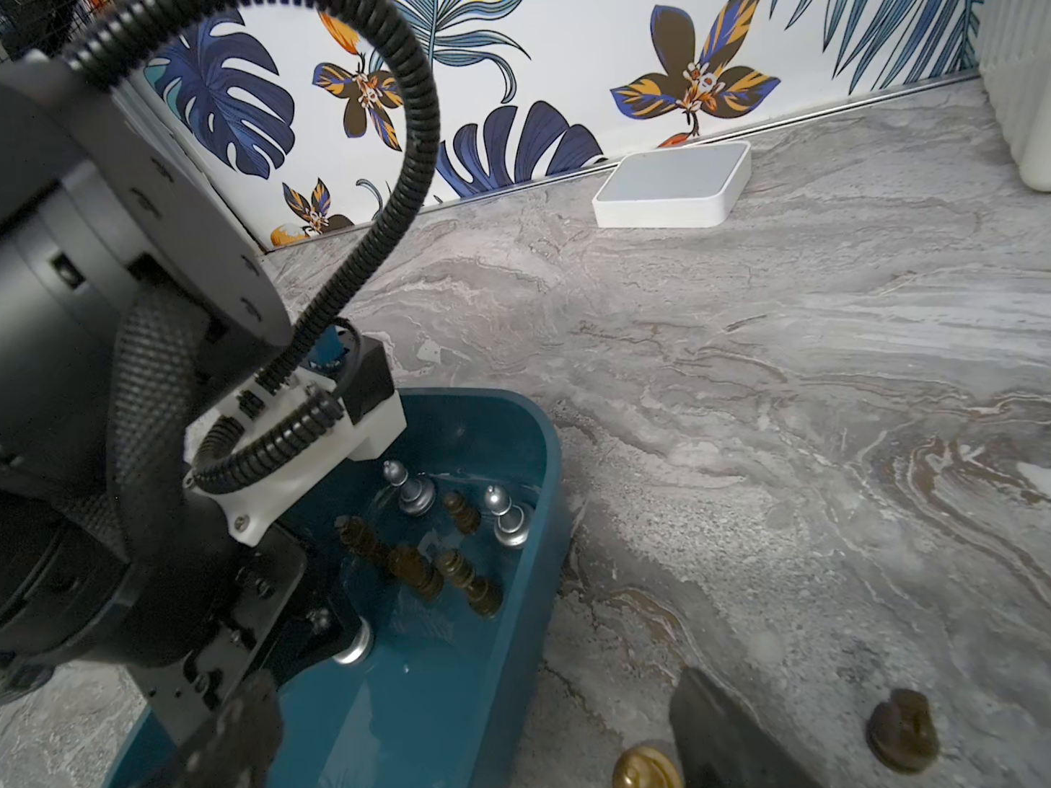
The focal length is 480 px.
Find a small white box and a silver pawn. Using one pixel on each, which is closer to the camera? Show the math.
Small white box: pixel (676, 187), depth ≈ 37.2 cm
Silver pawn: pixel (416, 488), depth ≈ 30.8 cm
Compare the depths: 30.8 < 37.2
Closer: silver pawn
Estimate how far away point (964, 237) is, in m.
0.271
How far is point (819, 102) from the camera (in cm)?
41.9
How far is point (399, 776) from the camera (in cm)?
22.0
